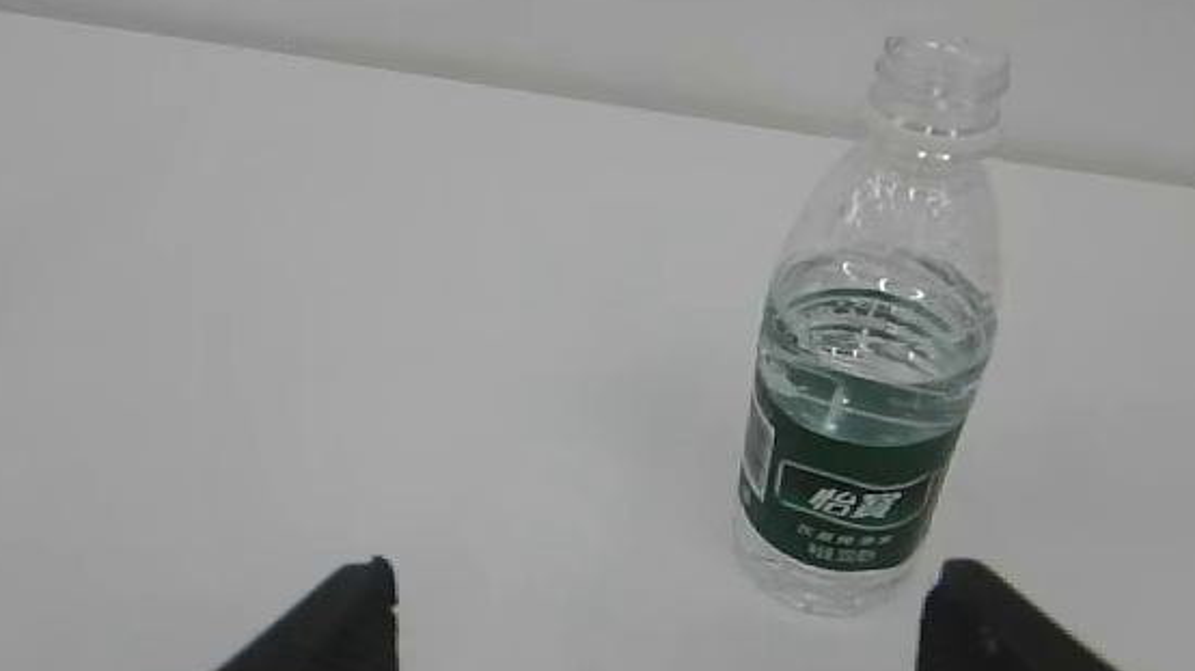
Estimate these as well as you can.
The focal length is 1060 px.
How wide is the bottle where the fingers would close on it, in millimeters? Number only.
58
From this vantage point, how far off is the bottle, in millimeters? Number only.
274
